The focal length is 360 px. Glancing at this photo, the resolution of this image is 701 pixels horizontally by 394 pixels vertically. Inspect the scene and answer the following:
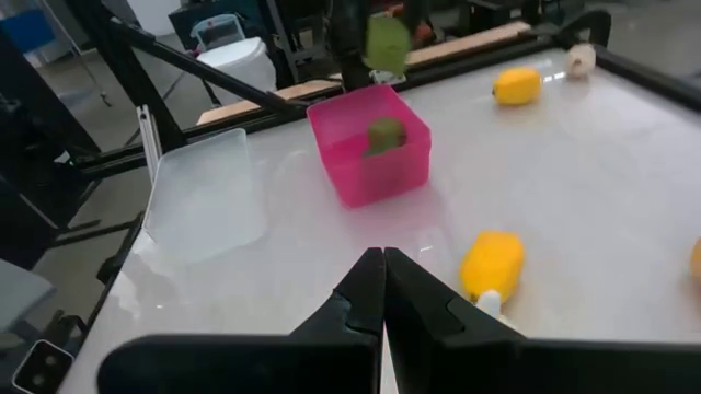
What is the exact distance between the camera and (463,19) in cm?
223.4

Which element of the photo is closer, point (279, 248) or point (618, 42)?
point (279, 248)

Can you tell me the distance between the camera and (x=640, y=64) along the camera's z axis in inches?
19.78

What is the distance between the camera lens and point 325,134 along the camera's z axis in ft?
1.710

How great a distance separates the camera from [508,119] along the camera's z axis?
496 mm

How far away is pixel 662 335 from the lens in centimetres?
24.7

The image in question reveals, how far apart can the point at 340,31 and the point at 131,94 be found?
1.185 ft

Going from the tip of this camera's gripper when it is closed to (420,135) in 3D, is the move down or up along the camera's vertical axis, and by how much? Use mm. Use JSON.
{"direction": "up", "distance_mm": 93}

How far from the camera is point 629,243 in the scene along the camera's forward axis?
0.307 meters

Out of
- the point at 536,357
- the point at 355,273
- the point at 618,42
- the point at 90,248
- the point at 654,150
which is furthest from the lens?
the point at 618,42

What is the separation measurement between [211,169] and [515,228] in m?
0.409

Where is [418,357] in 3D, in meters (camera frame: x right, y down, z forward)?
(0.013, 0.031, 0.070)

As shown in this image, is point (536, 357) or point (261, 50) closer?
point (536, 357)

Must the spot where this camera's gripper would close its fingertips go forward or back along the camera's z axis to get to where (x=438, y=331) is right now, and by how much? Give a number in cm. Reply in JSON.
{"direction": "back", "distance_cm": 4.9}

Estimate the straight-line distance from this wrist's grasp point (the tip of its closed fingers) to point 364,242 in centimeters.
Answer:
27.5

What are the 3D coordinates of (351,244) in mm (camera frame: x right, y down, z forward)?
(-1, 50, 384)

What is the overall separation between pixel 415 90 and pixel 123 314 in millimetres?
545

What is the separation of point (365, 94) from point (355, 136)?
0.062 meters

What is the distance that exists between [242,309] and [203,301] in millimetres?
51

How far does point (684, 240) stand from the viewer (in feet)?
0.976

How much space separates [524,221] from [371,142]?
0.719 feet

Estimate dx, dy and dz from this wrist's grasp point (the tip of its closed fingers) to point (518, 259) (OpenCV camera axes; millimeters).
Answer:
(121, 30, 169)

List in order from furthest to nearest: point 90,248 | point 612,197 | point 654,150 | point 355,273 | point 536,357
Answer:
point 90,248
point 654,150
point 612,197
point 355,273
point 536,357

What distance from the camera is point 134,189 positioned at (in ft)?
8.295

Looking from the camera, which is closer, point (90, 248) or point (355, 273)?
point (355, 273)

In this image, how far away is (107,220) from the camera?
7.497 feet

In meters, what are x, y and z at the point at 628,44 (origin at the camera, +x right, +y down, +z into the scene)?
(1.822, -1.019, 2.316)
